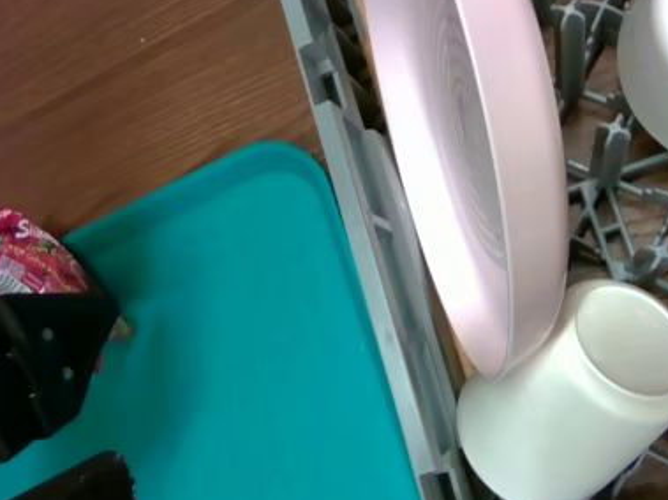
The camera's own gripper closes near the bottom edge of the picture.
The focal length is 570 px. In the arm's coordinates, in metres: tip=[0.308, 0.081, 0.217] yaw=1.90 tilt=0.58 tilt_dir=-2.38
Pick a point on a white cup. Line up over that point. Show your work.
White cup: at (559, 419)
Going straight down, the gripper lands at: (492, 398)
Gap right in the image ≈ 0.025 m
Gap up in the image ≈ -0.005 m
Image right, in the arm's axes = (cos(yaw), sin(yaw)) = (cos(1.90), sin(1.90)) = (-0.323, 0.946)
Image up, in the arm's axes = (-sin(yaw), cos(yaw)) = (-0.946, -0.323)
Move = gap right · image right + gap up · image up = 0.025 · (-0.323, 0.946) + (-0.005) · (-0.946, -0.323) = (-0.003, 0.025) m
Goal = tip + move = (0.308, 0.081) + (-0.003, 0.025) = (0.305, 0.106) m
Length of the move = √((-0.003)² + 0.025²) = 0.025 m
Lined up before the move (within 0.02 m)? 0.025 ≥ 0.02, so no
